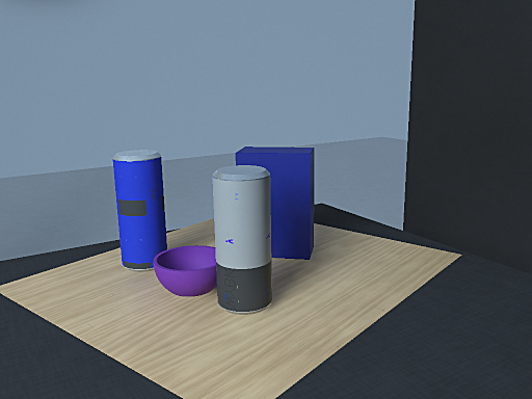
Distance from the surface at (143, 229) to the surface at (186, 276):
10.2 centimetres
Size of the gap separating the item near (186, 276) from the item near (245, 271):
0.7 centimetres
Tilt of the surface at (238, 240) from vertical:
0 degrees
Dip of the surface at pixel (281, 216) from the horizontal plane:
90 degrees
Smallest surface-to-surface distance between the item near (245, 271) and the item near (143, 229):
11.1 centimetres
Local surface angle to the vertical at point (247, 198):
0 degrees
